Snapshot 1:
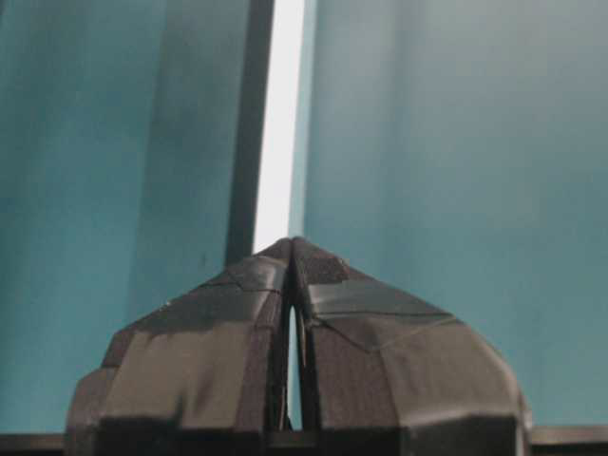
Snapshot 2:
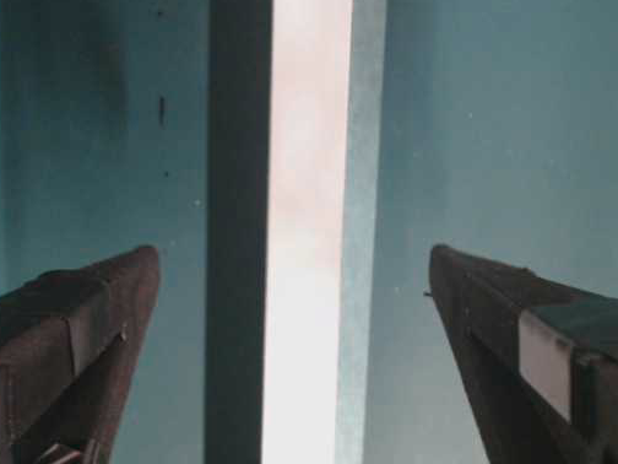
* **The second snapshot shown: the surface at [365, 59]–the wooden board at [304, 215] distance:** 41 millimetres
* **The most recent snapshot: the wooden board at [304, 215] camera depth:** 190 millimetres
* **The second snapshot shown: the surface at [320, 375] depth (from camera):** 196 millimetres
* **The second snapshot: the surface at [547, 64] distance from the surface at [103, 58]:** 109 millimetres
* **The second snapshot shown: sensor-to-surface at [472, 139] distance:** 195 millimetres
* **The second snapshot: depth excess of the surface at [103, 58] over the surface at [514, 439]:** 59 millimetres
